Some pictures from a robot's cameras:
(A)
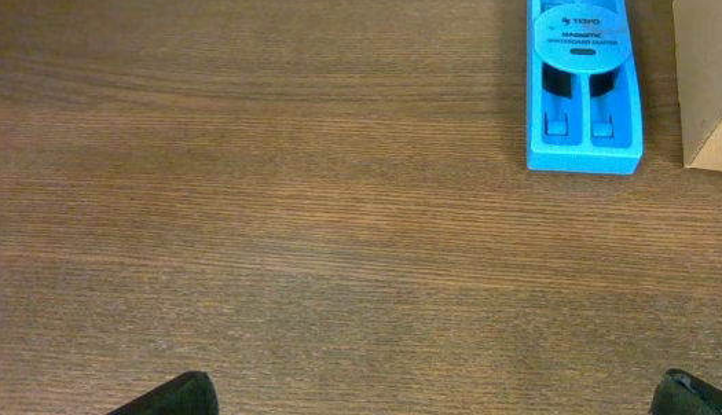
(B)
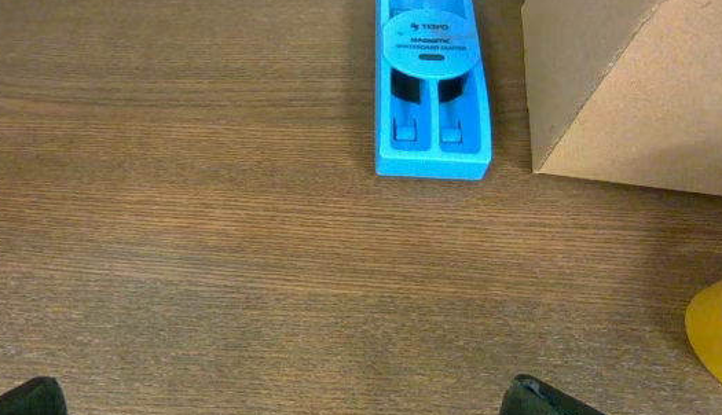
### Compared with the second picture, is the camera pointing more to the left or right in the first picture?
Left.

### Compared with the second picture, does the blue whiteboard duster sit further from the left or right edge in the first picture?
Left.

